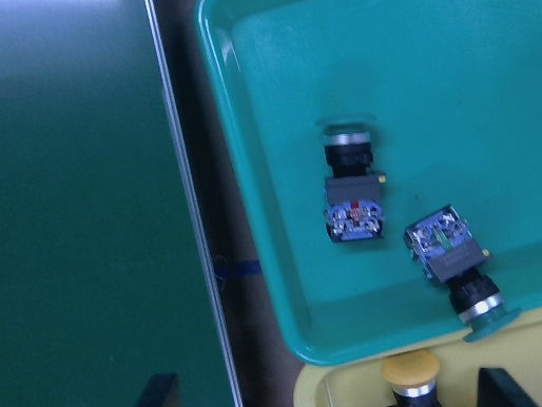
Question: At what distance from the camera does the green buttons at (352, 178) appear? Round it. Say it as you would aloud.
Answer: Thirty centimetres.

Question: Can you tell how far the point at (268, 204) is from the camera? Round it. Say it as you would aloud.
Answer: Thirty-two centimetres.

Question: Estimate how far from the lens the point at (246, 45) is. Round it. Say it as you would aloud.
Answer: Thirty-two centimetres.

